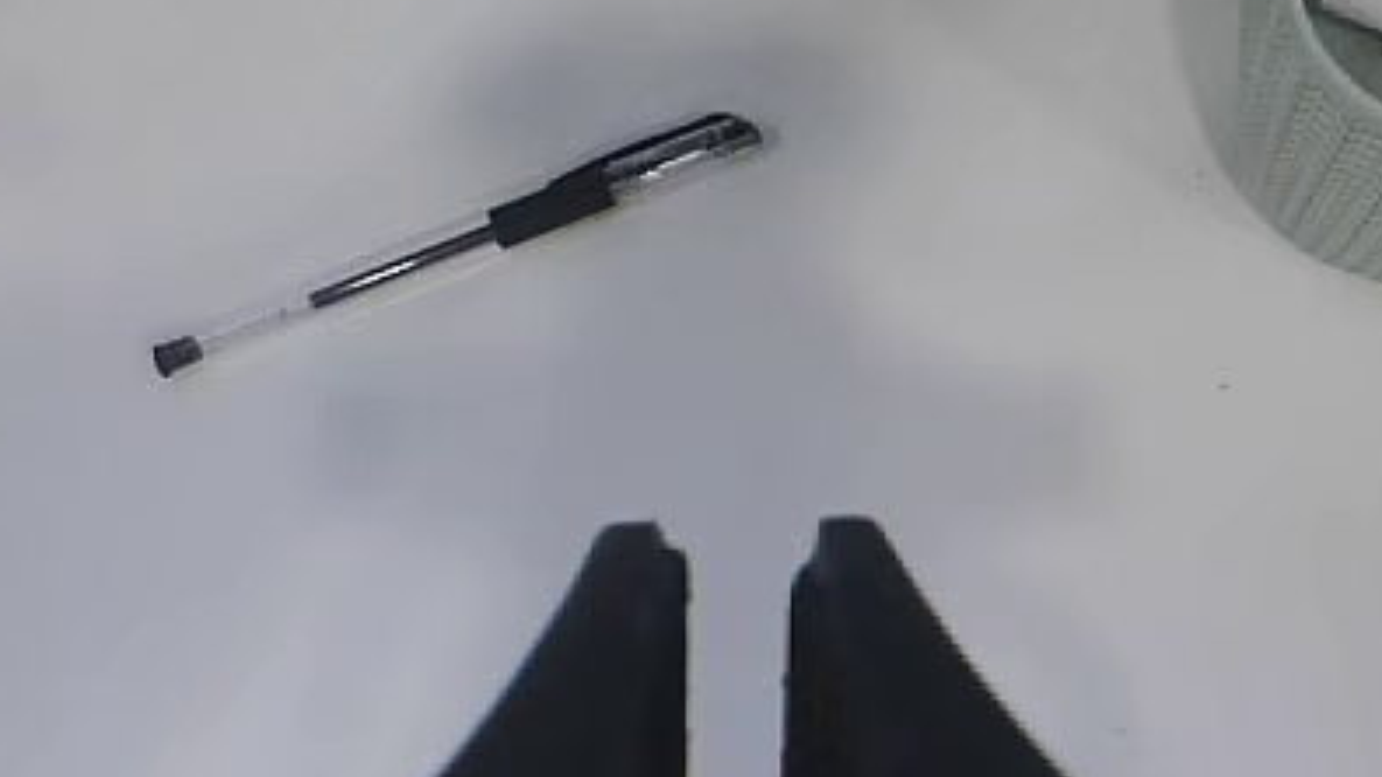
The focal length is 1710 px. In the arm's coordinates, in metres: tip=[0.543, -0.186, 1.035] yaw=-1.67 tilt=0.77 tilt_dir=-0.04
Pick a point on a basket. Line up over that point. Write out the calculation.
Basket: pixel (1299, 106)
Going straight down, the gripper lands at: (772, 740)
Gap right in the picture ≈ 0.107 m
Gap up in the picture ≈ 0.117 m
Picture right, in the arm's axes = (cos(yaw), sin(yaw)) = (cos(-1.67), sin(-1.67)) = (-0.099, -0.995)
Picture up, in the arm's axes = (-sin(yaw), cos(yaw)) = (0.995, -0.099)
Move = gap right × picture right + gap up × picture up = 0.107 × (-0.099, -0.995) + 0.117 × (0.995, -0.099) = (0.106, -0.118) m
Target = tip + move = (0.543, -0.186) + (0.106, -0.118) = (0.649, -0.304) m
Length of the move = √(0.106² + (-0.118)²) = 0.159 m
Lined up before moving (within 0.02 m)? 0.159 ≥ 0.02, so no
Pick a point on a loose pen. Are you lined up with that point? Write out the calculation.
Loose pen: pixel (456, 243)
Going straight down, the gripper lands at: (772, 740)
Gap right in the picture ≈ -0.075 m
Gap up in the picture ≈ 0.115 m
Picture right, in the arm's axes = (cos(yaw), sin(yaw)) = (cos(-1.67), sin(-1.67)) = (-0.099, -0.995)
Picture up, in the arm's axes = (-sin(yaw), cos(yaw)) = (0.995, -0.099)
Move = gap right × picture right + gap up × picture up = -0.075 × (-0.099, -0.995) + 0.115 × (0.995, -0.099) = (0.122, 0.063) m
Target = tip + move = (0.543, -0.186) + (0.122, 0.063) = (0.665, -0.123) m
Length of the move = √(0.122² + 0.063²) = 0.137 m
Lined up (within 0.02 m)? 0.137 ≥ 0.02, so no
